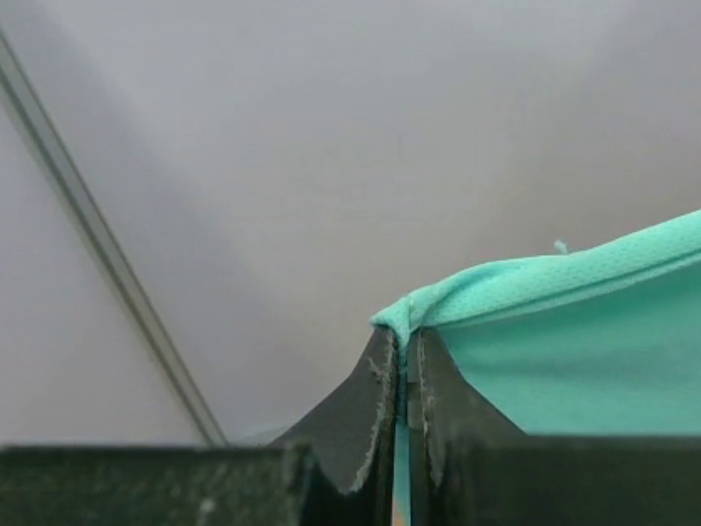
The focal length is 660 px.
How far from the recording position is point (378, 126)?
0.81m

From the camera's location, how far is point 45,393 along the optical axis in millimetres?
763

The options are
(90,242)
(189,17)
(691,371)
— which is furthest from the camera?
(90,242)

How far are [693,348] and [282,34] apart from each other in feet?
2.20

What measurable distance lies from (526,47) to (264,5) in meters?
0.31

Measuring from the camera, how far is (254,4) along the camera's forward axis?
733 millimetres

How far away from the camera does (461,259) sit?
3.003ft

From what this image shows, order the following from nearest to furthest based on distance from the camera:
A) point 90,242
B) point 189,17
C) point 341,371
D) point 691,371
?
point 691,371 < point 189,17 < point 90,242 < point 341,371

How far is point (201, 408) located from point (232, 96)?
1.524 feet

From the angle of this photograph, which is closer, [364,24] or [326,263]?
[364,24]

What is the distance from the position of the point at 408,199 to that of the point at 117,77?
0.37 metres

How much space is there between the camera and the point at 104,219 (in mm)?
832

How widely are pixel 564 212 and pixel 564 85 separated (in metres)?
0.18

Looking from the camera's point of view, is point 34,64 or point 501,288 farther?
point 34,64

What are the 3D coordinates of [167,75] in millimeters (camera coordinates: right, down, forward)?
(-204, -211, 759)

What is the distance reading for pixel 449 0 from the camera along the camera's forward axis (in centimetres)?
74.9

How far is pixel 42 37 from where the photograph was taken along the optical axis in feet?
2.38

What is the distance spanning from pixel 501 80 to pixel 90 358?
605 mm

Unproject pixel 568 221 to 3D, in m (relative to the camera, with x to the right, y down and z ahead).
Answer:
(0.309, -0.059, 0.902)

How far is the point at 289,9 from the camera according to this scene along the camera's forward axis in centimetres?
73.8

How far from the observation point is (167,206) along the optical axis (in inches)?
32.82

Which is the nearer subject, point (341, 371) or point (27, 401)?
point (27, 401)

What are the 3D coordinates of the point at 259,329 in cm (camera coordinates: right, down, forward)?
(-12.5, 9.3, 94.0)
